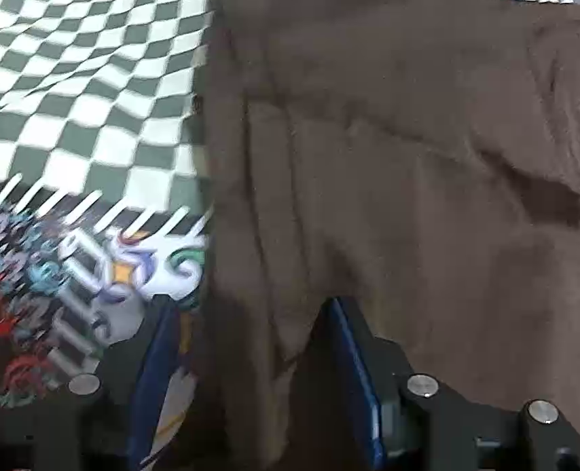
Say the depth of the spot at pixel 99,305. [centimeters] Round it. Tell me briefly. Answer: 12 centimetres, roughly.
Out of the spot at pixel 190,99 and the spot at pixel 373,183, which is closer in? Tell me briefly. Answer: The spot at pixel 373,183 is the nearer one.
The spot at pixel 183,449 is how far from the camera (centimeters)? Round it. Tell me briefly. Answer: Around 11 centimetres.
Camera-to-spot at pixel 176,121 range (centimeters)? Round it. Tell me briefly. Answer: 15 centimetres, roughly.
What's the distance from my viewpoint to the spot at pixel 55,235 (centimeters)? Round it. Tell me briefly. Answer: Depth: 12 centimetres.
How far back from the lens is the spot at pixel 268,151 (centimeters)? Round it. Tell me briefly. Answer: Maybe 13 centimetres.
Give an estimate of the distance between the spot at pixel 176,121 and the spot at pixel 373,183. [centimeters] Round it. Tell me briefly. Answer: I get 8 centimetres.
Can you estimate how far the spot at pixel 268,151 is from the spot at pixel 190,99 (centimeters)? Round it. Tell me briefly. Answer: It comes to 5 centimetres.
